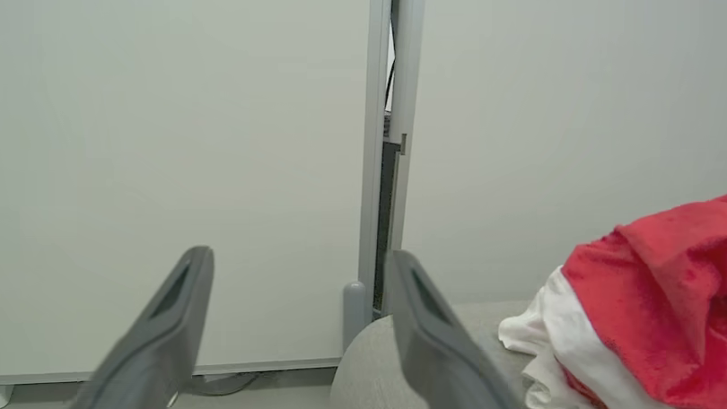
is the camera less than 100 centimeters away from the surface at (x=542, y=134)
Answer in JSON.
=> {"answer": true}
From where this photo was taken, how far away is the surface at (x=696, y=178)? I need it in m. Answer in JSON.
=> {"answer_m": 0.843}
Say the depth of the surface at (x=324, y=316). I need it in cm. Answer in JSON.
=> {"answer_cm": 79.2}
